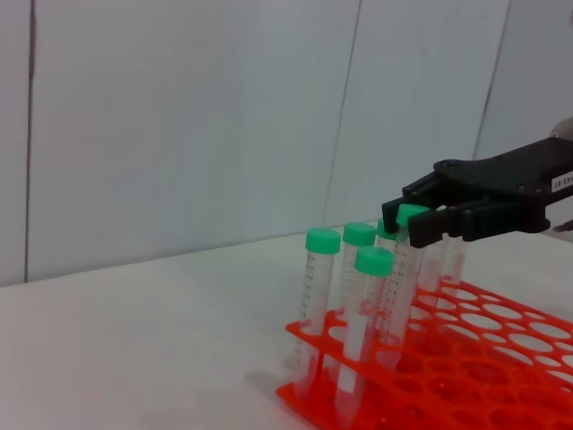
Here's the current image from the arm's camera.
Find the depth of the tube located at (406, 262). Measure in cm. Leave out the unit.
35
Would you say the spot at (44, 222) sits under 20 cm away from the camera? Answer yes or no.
No
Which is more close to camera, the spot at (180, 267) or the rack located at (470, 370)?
rack located at (470, 370)
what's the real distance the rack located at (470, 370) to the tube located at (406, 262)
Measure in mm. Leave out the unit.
74
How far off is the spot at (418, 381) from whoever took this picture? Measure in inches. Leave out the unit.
13
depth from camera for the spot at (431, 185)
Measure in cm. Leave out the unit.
36
